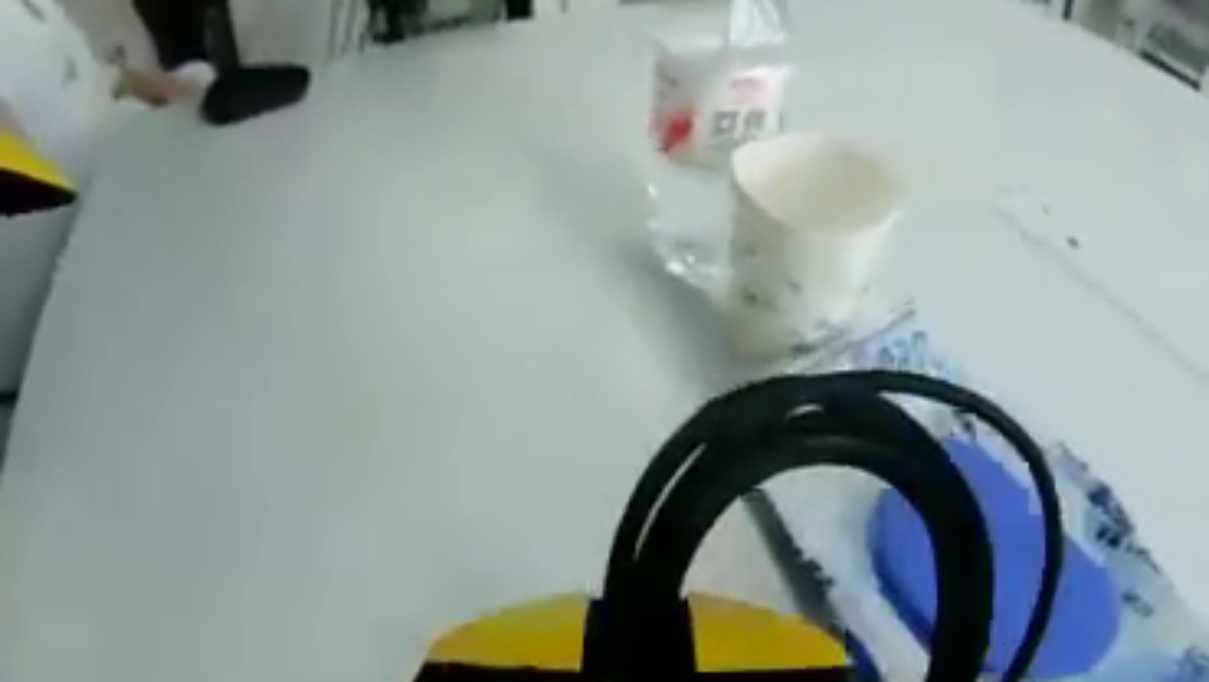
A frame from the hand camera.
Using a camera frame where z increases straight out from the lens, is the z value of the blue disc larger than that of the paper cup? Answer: No
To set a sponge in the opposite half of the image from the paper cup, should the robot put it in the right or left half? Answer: Left
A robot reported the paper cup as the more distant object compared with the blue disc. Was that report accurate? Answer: Yes
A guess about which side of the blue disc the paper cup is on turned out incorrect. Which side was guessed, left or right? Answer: Right
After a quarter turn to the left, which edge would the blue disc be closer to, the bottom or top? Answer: Top
